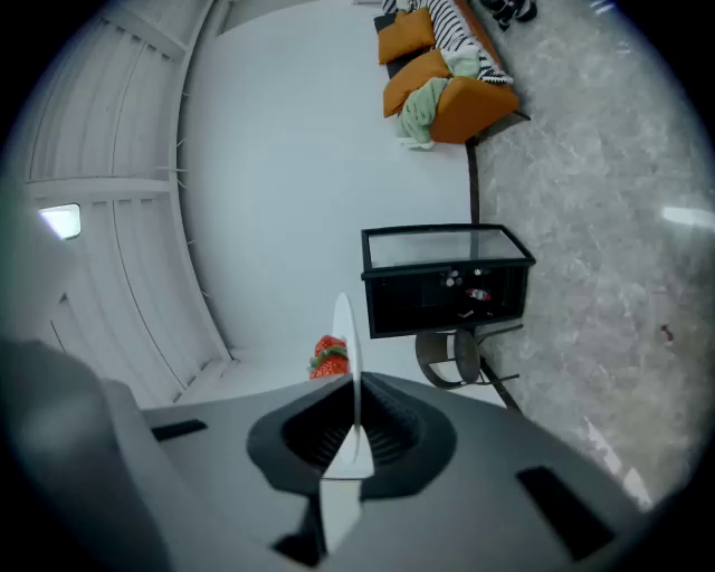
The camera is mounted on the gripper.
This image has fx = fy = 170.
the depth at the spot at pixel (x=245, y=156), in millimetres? around 1040mm
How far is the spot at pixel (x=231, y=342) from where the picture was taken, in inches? around 64.7in
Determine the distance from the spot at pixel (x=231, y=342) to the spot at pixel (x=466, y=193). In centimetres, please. around 280.8cm
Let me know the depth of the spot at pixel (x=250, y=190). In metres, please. around 1.141m
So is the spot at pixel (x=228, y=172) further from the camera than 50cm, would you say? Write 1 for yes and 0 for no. 1
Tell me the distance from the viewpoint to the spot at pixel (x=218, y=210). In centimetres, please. around 117.9cm
